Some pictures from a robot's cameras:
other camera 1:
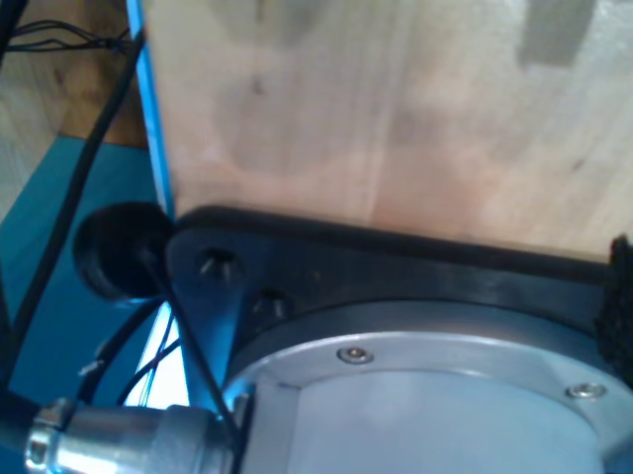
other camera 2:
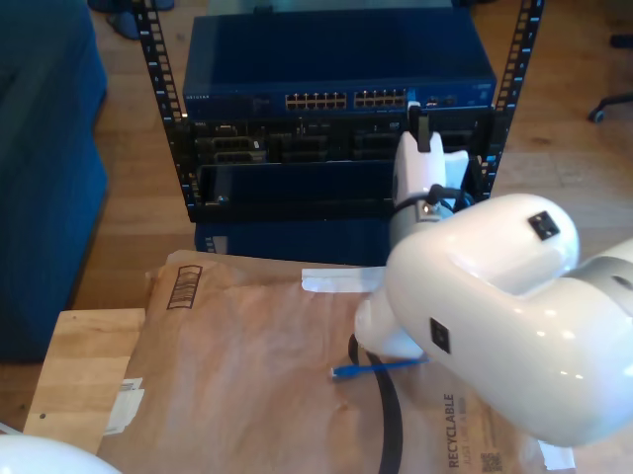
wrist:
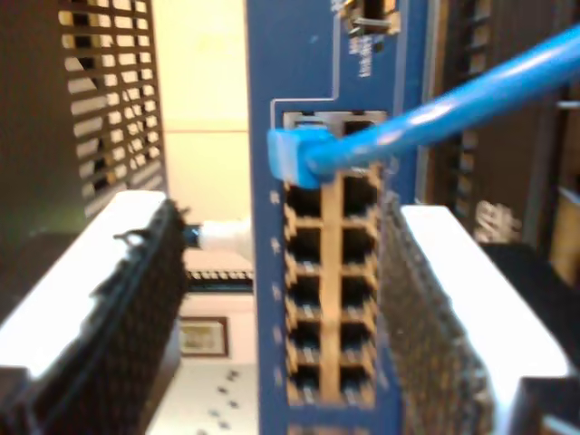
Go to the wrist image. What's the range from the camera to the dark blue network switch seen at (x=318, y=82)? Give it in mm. 148
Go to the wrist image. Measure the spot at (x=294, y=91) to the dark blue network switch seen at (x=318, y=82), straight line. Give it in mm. 7
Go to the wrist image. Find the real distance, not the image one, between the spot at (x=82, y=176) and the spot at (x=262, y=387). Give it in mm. 268
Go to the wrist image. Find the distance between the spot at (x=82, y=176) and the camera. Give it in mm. 392
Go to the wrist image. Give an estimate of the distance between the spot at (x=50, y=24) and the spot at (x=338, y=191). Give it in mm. 279
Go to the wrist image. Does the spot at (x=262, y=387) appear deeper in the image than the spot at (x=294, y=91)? Yes.
